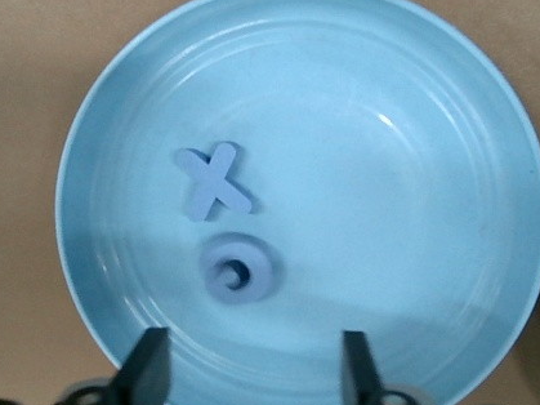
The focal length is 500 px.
Depth to the round blue letter, please. [m] Format: JSON Answer: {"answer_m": 0.226}
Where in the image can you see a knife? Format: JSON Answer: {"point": null}
